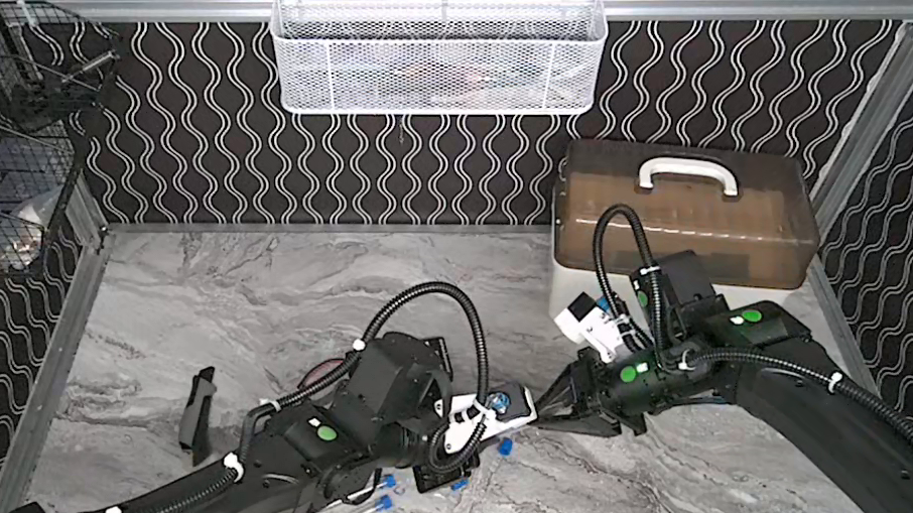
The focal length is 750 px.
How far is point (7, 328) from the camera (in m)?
1.026
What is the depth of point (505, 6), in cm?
92.8
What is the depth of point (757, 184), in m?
0.981
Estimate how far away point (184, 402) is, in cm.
101.5
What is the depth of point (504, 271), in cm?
117.9
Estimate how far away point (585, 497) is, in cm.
94.3
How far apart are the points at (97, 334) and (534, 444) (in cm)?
65.0
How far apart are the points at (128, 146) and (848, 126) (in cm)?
107.7
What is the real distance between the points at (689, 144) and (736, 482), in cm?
51.1
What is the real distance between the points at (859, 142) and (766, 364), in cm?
71.7
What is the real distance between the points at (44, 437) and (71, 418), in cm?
4.1
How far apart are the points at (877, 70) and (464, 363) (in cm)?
70.3
